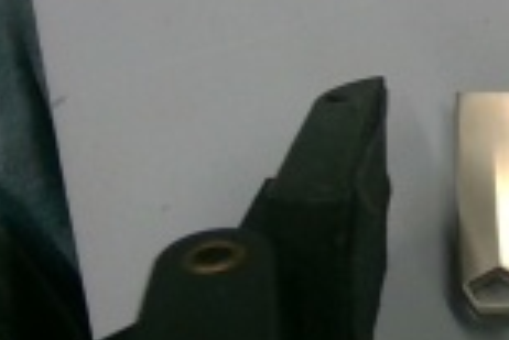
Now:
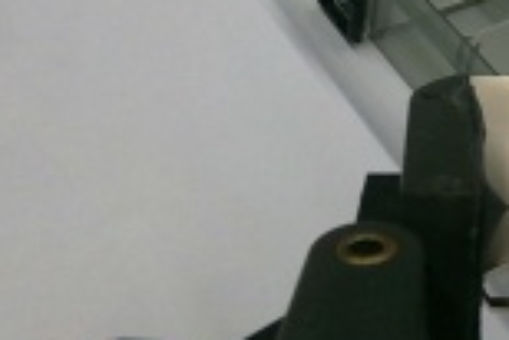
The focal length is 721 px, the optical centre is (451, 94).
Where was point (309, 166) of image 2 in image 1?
out of view
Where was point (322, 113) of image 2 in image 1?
out of view
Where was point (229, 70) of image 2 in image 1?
out of view
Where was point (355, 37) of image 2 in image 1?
out of view
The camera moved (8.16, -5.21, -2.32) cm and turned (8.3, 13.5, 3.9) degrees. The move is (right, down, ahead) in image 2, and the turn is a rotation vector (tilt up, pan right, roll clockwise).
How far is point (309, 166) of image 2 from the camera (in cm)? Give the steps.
In image 1: out of view, so can't triangulate
Estimated depth ≈ 21.0 cm
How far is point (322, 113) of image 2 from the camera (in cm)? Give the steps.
In image 1: out of view, so can't triangulate
Estimated depth ≈ 22.4 cm
